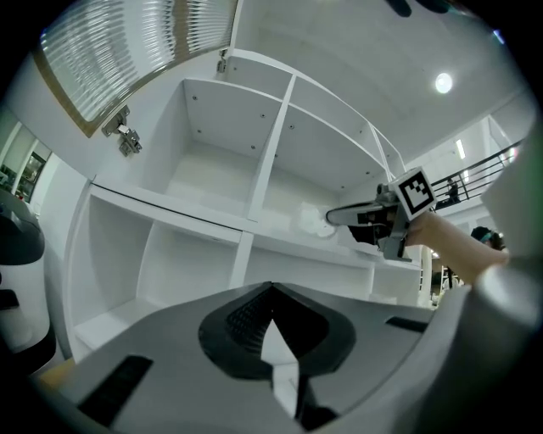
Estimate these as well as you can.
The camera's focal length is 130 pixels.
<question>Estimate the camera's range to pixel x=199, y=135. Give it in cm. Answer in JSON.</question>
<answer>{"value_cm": 38.5}</answer>
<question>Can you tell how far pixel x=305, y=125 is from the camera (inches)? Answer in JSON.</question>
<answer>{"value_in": 11.8}</answer>
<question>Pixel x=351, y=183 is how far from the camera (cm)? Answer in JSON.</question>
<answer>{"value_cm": 47.1}</answer>
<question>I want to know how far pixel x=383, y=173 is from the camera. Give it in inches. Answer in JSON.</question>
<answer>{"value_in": 14.0}</answer>
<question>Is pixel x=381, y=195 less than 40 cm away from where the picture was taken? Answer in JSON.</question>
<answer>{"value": true}</answer>
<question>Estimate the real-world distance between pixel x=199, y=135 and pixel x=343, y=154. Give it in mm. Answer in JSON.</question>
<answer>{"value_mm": 503}</answer>
